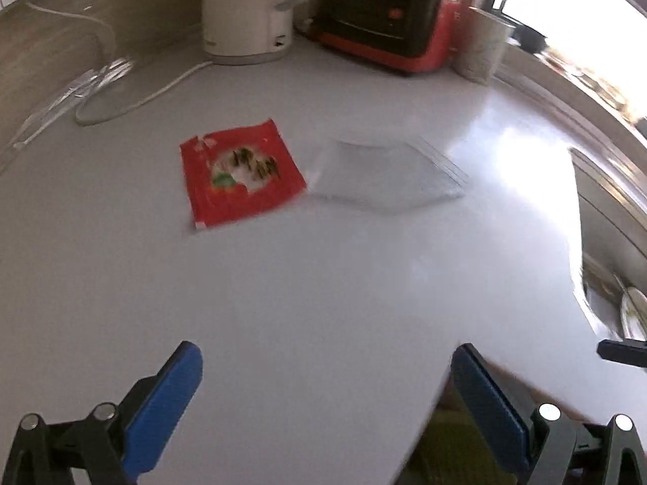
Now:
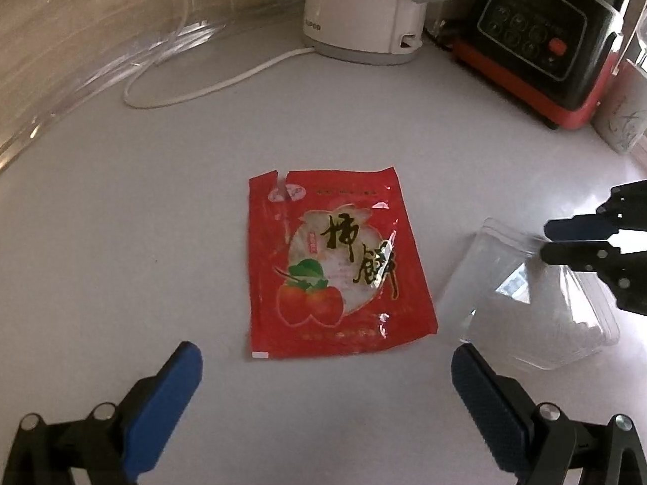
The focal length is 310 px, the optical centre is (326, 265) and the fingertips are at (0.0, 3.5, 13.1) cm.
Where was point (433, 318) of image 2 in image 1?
[304, 186]
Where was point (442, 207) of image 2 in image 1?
[318, 141]
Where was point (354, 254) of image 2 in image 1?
[251, 166]
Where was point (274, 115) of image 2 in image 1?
[191, 108]
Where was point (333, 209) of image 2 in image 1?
[235, 147]
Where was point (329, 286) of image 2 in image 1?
[237, 183]
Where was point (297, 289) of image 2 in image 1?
[219, 189]
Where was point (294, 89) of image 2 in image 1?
[202, 90]
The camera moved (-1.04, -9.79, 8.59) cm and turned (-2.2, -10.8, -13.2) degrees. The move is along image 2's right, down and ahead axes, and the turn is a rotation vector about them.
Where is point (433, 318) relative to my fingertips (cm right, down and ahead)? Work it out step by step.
Match in image 1: (304, 186)
Lens distortion: small
Without the rotation = (304, 186) rotated by (2.2, 10.8, 13.2) degrees = (383, 176)
Shift in y = 176 − 318 = -142 px
Pixels from centre = 176 − 265 = -89 px
Depth = (focal length × move down − pixels from centre × move ahead) ÷ shift = (310 × (-9.79) − (-89) × 8.59) ÷ (-142) = (-3034.9 − (-764.51)) ÷ (-142) = -2270.39 ÷ (-142) = 16.0 cm
Right of the camera ≈ 5.8 cm
Down from the camera ≈ 2.9 cm
From the fingertips = (right, down, depth) − fingertips = (5.8, 2.9, 16.0) − (0.0, 3.5, 13.1) = (5.8, -0.6, 2.9) cm
Between the fingers? no
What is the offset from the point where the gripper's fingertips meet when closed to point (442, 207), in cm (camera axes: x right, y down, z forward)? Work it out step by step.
Match in image 1: (318, 141)
Lens distortion: too large to triangulate
Depth by eye ≈ 19.5 cm
Right of the camera ≈ 7.9 cm
Down from the camera ≈ -3.9 cm
From the fingertips = (right, down, depth) − fingertips = (7.9, -3.9, 19.5) − (0.0, 3.5, 13.1) = (7.9, -7.4, 6.4) cm
Between the fingers? no
